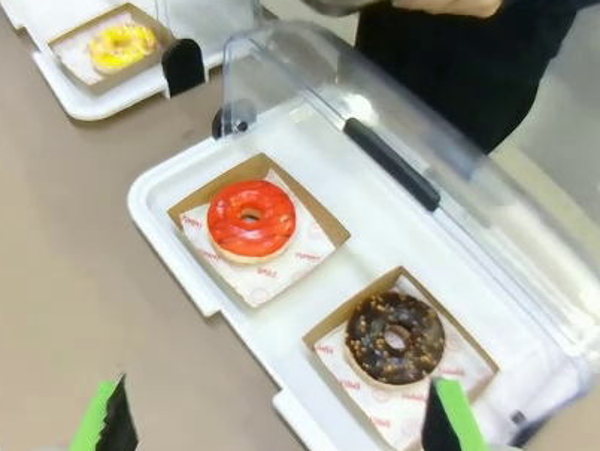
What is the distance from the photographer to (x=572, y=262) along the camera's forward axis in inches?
14.12

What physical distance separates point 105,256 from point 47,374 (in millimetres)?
139

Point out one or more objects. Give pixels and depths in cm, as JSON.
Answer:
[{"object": "paper liners", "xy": [303, 257], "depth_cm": 53.5}]

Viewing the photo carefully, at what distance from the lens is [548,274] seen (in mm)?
352

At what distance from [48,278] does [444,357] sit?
15.99 inches

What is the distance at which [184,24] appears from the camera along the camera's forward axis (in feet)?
2.032

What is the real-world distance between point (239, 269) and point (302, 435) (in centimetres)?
17.3

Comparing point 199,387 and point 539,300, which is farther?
point 199,387

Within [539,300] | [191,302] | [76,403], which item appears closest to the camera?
[539,300]

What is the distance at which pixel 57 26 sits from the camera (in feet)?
2.432

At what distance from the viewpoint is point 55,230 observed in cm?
55.5

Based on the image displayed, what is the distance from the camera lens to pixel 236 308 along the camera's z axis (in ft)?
1.650

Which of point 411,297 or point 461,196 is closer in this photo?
point 461,196

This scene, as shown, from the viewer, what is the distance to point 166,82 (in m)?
0.653

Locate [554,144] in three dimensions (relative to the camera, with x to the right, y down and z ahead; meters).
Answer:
(1.028, -0.330, 2.010)

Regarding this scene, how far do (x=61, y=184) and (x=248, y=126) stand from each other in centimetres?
22.9

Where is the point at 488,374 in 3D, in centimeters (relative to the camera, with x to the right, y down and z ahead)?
(18.0, 13.9, 47.9)

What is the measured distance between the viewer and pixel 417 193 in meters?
0.375
